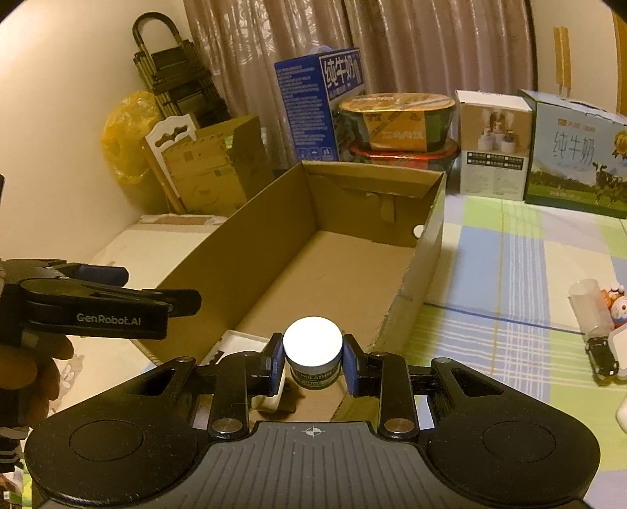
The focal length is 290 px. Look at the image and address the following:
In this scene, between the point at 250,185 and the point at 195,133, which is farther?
the point at 195,133

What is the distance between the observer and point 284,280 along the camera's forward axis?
420mm

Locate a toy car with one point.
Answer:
(602,354)

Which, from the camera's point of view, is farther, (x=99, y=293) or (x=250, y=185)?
(x=250, y=185)

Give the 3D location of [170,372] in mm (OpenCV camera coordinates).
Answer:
(-45, 32, 81)

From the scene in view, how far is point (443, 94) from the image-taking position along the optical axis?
3.686 feet

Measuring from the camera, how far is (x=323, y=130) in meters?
0.49

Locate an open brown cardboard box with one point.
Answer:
(426,250)

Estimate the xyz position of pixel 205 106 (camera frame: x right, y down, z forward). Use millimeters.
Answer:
(-695, -1055, 1578)

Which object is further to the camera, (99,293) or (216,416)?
(99,293)

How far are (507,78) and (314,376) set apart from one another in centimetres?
154.9

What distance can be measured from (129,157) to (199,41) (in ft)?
3.26

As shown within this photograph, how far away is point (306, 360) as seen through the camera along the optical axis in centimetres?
12.3

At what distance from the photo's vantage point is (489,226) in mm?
415

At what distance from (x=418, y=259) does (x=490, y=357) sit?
15.2 cm

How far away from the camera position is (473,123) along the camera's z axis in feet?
1.28

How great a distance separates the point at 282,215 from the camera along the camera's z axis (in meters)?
0.41

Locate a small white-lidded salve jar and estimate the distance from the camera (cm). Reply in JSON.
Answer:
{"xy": [312, 352], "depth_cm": 12.6}

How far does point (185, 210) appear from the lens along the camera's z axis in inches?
52.87

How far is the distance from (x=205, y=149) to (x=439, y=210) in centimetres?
104.1
